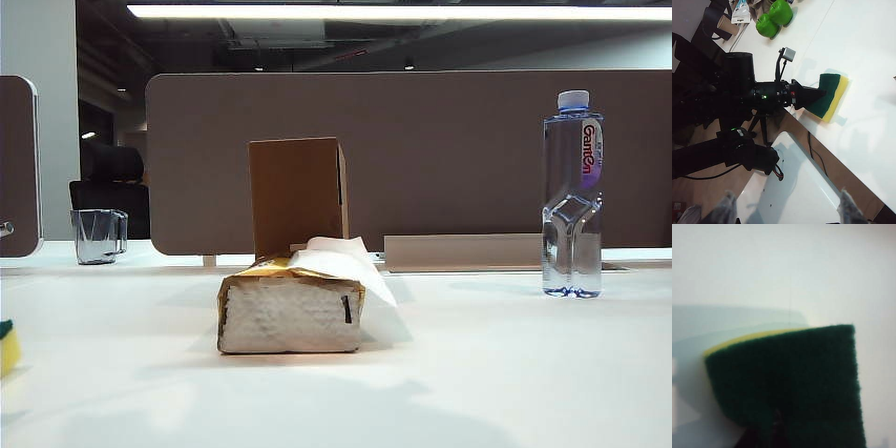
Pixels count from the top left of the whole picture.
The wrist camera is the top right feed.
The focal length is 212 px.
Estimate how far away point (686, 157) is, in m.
0.428
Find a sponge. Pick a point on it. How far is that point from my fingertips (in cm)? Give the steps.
Where the fingertips would meet: pixel (789, 193), depth ~ 9.6 cm
Sponge: pixel (829, 95), depth ~ 47.1 cm
Ahead = object depth - fingertip depth = 47.1 - 9.6 = 37.5 cm
Right of the fingertips ~ 5.4 cm
Down from the fingertips ~ -7.2 cm
Total distance = sqrt(ahead**2 + right**2 + down**2) = sqrt(37.5**2 + 5.4**2 + (-7.2)**2) = 38.6 cm
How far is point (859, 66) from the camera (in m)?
0.450
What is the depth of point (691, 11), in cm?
289.3
